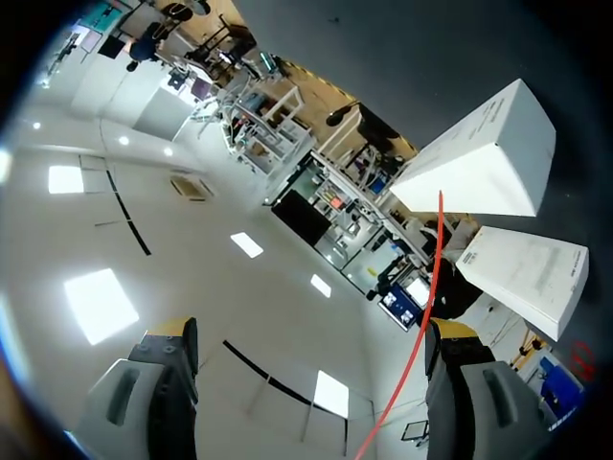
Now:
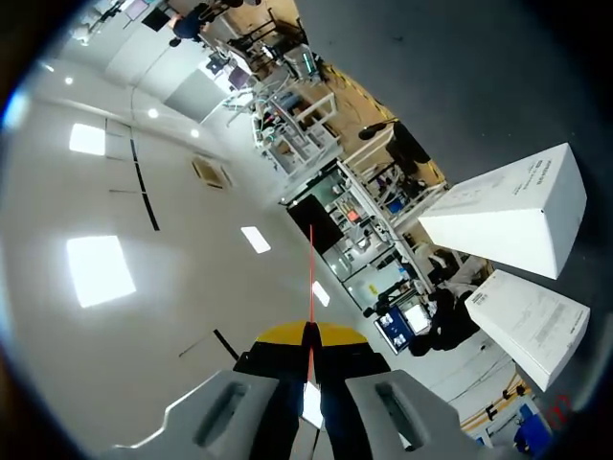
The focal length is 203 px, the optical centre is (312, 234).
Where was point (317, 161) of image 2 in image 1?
[293, 156]
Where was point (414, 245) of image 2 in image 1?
[403, 221]
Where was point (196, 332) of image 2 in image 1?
[205, 347]
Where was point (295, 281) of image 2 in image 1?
[293, 278]
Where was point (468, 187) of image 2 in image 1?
[432, 147]
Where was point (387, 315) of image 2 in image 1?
[390, 294]
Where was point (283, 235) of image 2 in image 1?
[272, 235]
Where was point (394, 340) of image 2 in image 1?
[401, 318]
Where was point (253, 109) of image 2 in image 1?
[220, 117]
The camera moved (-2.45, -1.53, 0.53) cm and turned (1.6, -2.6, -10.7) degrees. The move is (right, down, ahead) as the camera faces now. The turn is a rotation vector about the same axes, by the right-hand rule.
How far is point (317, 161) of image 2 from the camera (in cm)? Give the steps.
Match in image 1: (293, 156)
Lens distortion: small
Corrected for the turn = (293, 156) rotated by (-1.6, 2.6, 10.7) degrees = (316, 161)
Parallax in x = 316 - 317 = -1 px, too small to triangulate
Estimated depth ≈ 474.6 cm
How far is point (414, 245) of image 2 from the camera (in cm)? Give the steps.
Match in image 1: (403, 221)
Lens distortion: too large to triangulate
Estimated depth ≈ 400.7 cm
